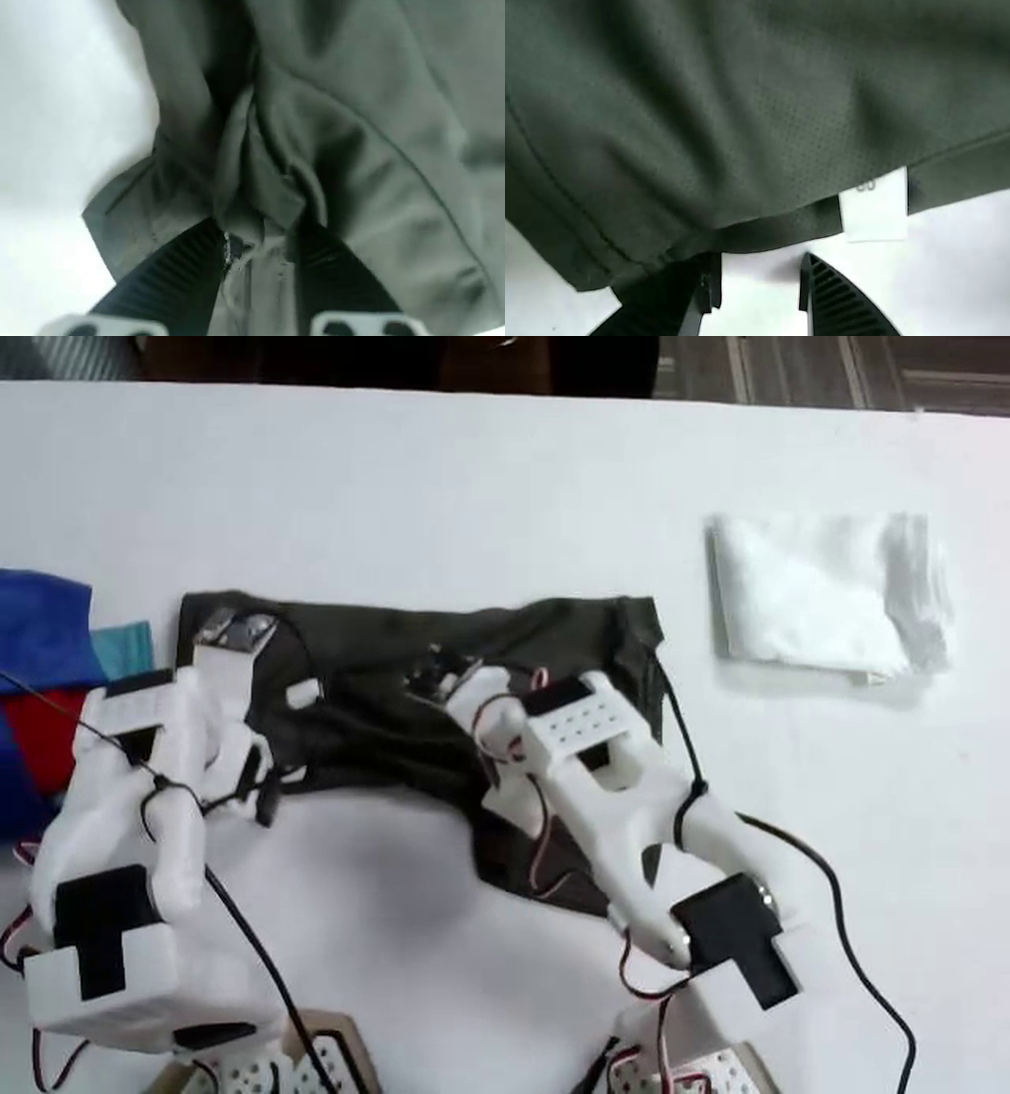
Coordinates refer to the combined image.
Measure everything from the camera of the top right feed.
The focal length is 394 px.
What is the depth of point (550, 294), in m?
0.12
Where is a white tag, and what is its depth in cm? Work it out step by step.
Pixel: (875, 206)
Edges: (840, 206), (907, 204)
Span in pixels = sqrt((907 - 840)^2 + (206 - 204)^2) = 67 px
Actual span ≈ 1.8 cm
Distance = focal length * actual span / span in pixels = 394 * 1.8 / 67 = 10.6 cm
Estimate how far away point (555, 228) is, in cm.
11.0
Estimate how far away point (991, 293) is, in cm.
12.8
